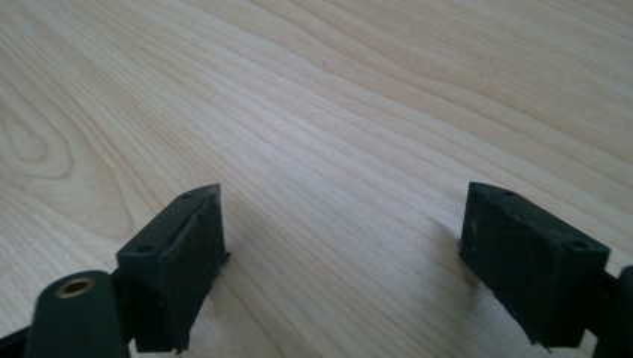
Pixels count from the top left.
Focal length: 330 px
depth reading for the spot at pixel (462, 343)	9.7 cm.
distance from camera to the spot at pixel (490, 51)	15.8 cm.
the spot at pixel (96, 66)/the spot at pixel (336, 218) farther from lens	The spot at pixel (96, 66).
